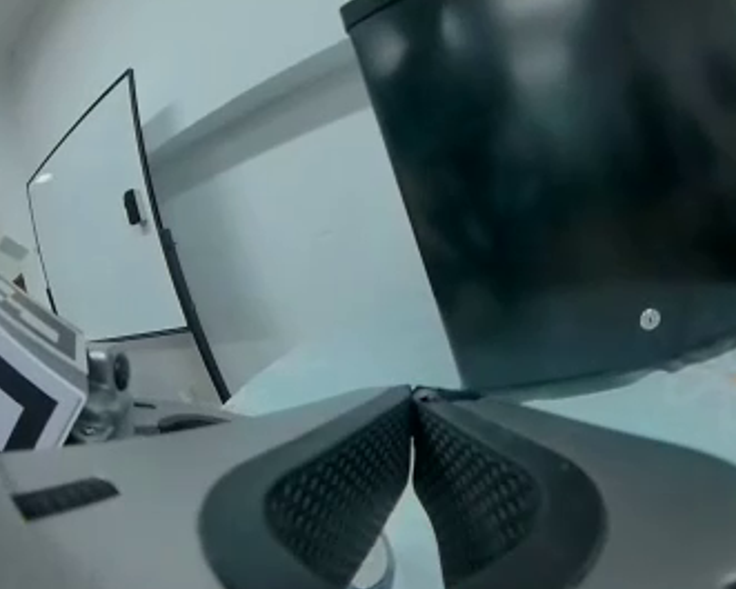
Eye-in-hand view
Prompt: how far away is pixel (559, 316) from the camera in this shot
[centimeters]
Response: 29.7

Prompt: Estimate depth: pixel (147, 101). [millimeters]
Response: 1053

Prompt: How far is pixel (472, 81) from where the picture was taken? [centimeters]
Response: 25.1

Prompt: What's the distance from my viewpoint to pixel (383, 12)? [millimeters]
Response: 257

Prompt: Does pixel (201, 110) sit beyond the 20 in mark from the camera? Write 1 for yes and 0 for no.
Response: 1

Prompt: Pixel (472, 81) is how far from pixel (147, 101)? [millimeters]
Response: 1355

